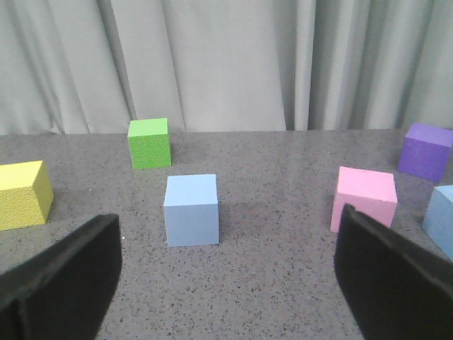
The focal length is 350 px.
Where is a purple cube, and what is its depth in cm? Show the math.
Position in the image: (427, 148)
Endpoints: (419, 177), (432, 126)
Apparent size = √((432 − 419)² + (177 − 126)²) = 53 px
Physical size ≈ 8.0 cm
Depth = focal length × physical size ÷ apparent size = 350 × 8.0 ÷ 53 = 52.8 cm
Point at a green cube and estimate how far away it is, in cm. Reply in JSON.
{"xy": [148, 137], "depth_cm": 53.2}
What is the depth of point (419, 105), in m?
0.681
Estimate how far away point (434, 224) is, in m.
0.402
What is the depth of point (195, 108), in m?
0.664
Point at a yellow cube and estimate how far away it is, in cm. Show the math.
Position in the image: (25, 185)
Endpoints: (26, 162), (26, 225)
Apparent size = 225 − 162 = 63 px
Physical size ≈ 8.2 cm
Depth = focal length × physical size ÷ apparent size = 350 × 8.2 ÷ 63 = 45.6 cm
